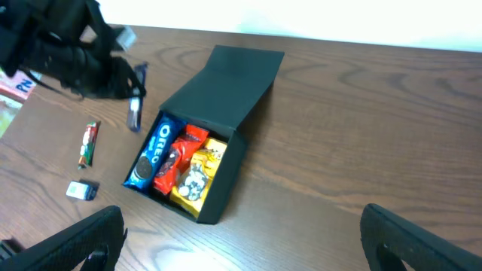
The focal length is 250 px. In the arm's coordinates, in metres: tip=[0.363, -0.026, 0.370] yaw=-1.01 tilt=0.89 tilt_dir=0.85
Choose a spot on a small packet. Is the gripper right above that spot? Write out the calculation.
Small packet: at (190, 141)
Where the gripper would land: (312, 237)
Error right in the image ≈ -0.227 m
Error up in the image ≈ 0.186 m
Image right, in the arm's axes = (cos(yaw), sin(yaw)) = (cos(-1.01), sin(-1.01)) = (0.532, -0.847)
Image up, in the arm's axes = (-sin(yaw), cos(yaw)) = (0.847, 0.532)
Move = error right × image right + error up × image up = -0.227 × (0.532, -0.847) + 0.186 × (0.847, 0.532) = (0.037, 0.291) m
Target = tip + move = (0.363, -0.026) + (0.037, 0.291) = (0.400, 0.265) m
Distance to move = √(0.037² + 0.291²) = 0.293 m
Lined up (within 0.02 m)? 0.293 ≥ 0.02, so no
